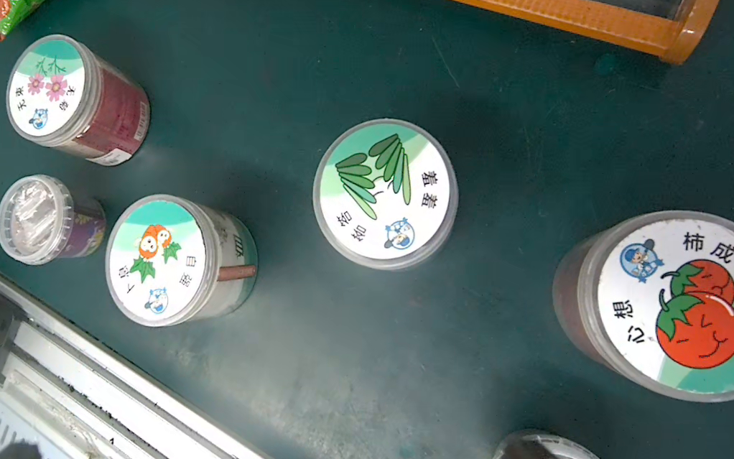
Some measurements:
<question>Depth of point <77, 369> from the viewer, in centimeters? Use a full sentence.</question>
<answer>From the lens, point <77, 369> is about 39.8 cm away.</answer>
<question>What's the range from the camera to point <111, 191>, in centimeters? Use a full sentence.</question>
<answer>Point <111, 191> has a depth from the camera of 41.5 cm.</answer>
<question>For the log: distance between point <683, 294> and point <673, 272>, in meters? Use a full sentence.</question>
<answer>In the real scene, point <683, 294> and point <673, 272> are separated by 0.010 m, point to point.</answer>
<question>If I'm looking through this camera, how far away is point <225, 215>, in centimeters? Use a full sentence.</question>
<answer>Seen from the camera, point <225, 215> lies at a depth of 37.3 cm.</answer>
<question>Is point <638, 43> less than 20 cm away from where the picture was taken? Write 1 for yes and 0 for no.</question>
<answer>0</answer>
